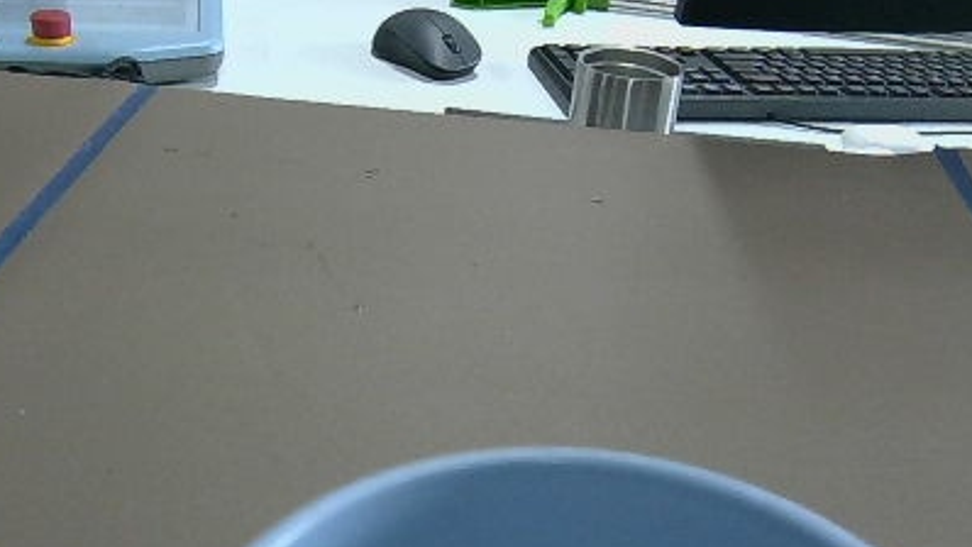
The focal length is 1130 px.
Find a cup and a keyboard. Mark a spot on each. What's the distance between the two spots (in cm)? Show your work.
Cup: pixel (621, 86), depth ≈ 59.0 cm
Keyboard: pixel (802, 84), depth ≈ 92.7 cm
Offset in the image plane ≈ 21.3 cm
Depth offset = 92.7 - 59.0 = 33.7 cm
Distance = √(offset in the image plane² + depth offset²) = √(21.3² + 33.7²) = 39.9 cm
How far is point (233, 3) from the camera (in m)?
1.073
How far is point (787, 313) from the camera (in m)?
0.420
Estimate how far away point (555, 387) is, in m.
0.366
